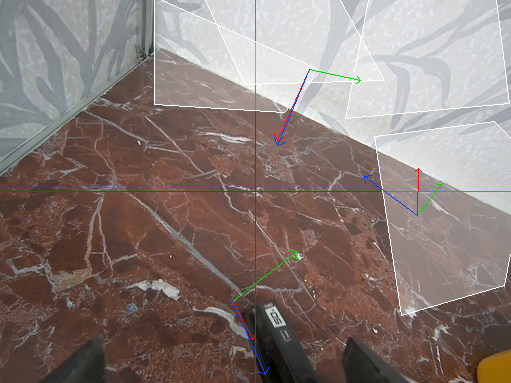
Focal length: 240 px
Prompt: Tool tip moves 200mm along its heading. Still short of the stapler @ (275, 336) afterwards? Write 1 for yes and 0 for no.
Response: 0

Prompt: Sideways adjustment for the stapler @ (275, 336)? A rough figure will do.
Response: 50mm to the right

